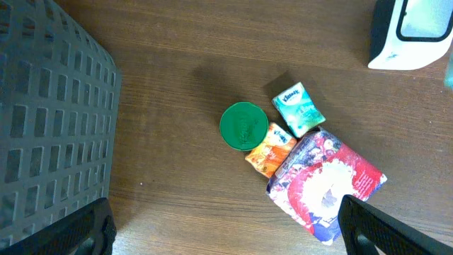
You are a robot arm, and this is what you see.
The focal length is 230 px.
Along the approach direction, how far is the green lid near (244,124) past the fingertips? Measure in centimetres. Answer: 21.0 centimetres
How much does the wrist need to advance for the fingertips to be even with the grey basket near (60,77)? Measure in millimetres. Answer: 167 millimetres
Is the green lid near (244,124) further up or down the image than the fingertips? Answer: up
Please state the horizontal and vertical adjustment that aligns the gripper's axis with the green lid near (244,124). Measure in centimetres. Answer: right by 2.3 centimetres / down by 5.9 centimetres
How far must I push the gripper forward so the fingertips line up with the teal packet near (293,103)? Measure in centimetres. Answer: 27.0 centimetres
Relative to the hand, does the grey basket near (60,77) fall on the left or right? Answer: left
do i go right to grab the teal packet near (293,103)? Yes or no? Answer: yes
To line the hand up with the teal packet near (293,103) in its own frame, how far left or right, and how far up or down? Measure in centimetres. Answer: right by 10.3 centimetres / down by 5.2 centimetres
